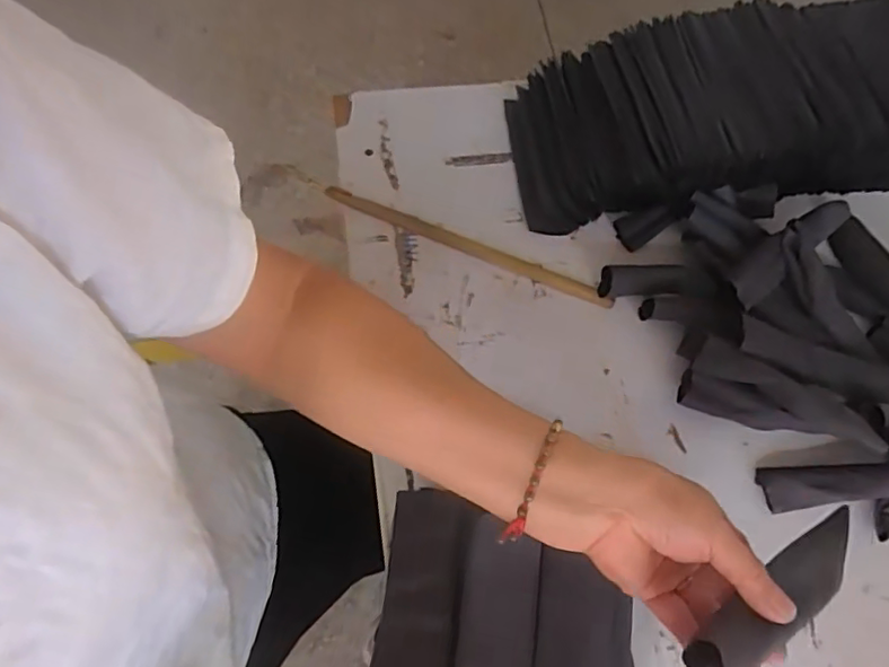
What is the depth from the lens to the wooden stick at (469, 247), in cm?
57.4
